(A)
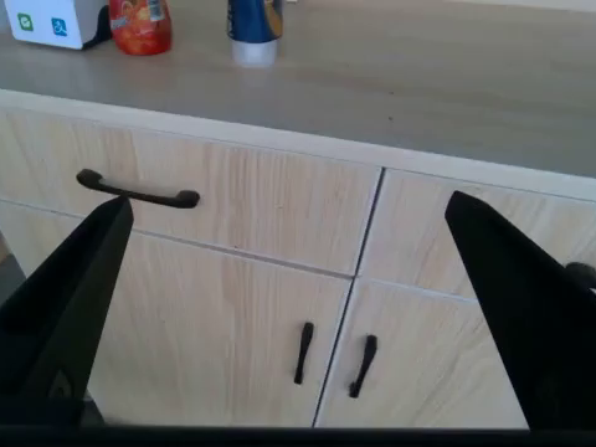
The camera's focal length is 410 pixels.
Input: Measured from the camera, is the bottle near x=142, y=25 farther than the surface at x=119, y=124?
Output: Yes
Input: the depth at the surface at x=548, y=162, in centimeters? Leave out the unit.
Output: 34.9
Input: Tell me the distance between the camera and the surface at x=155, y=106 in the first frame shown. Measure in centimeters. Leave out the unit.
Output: 34.3
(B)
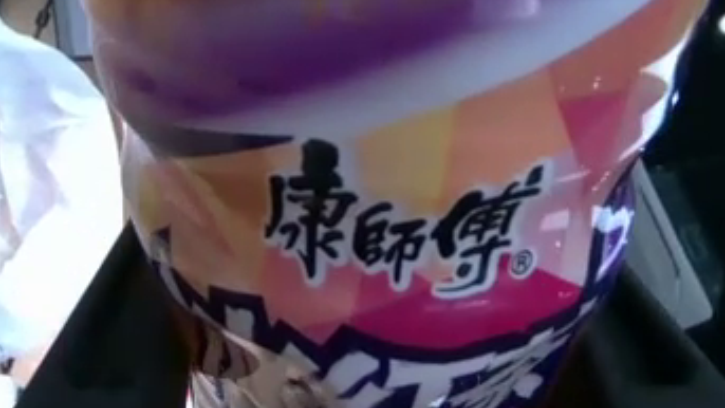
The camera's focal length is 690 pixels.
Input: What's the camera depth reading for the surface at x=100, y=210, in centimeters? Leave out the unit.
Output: 63.3
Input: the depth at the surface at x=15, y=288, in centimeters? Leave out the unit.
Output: 57.2
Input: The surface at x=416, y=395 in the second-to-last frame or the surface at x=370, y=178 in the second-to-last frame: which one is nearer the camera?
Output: surface at x=370, y=178 in the second-to-last frame
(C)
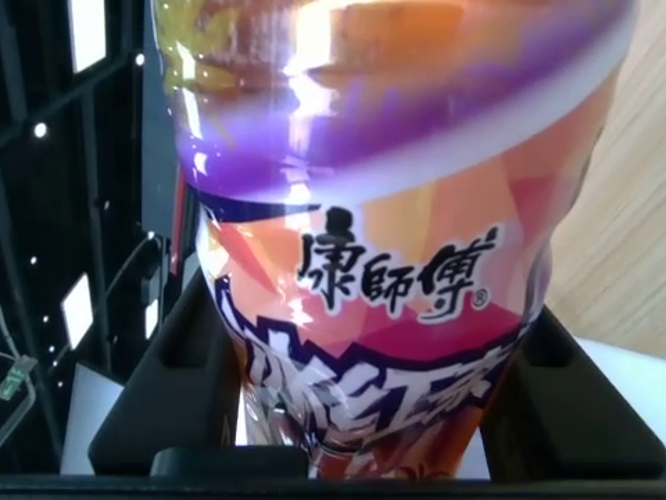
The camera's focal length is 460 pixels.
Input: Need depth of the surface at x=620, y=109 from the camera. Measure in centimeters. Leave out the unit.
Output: 26.9
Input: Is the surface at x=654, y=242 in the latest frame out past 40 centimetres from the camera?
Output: No
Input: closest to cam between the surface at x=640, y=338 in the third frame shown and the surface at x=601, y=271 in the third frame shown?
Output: surface at x=640, y=338 in the third frame shown
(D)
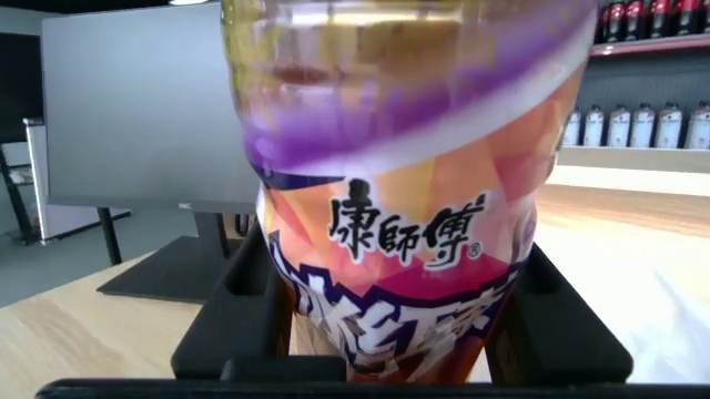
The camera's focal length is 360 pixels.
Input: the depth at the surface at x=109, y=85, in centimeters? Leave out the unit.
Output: 47.9
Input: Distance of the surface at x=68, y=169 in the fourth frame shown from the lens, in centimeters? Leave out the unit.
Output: 50.8
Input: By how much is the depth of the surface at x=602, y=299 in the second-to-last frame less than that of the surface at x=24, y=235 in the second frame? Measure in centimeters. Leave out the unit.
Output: 36.8
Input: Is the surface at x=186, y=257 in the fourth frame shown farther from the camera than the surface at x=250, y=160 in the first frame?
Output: Yes
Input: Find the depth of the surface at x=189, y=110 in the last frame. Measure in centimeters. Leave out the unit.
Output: 48.2
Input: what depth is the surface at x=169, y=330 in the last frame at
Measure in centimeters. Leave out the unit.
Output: 42.6
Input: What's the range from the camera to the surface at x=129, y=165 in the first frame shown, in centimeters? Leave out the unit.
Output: 37.8
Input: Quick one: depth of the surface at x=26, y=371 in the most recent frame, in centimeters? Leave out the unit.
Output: 36.9
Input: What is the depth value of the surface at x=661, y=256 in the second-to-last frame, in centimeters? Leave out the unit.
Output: 20.9
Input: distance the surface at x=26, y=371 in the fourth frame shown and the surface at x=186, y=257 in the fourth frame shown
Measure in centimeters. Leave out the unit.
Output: 24.2
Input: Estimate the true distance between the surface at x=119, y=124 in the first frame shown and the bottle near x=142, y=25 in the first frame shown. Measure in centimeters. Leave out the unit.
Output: 13.7
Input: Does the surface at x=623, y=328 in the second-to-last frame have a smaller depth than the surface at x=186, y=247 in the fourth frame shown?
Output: Yes
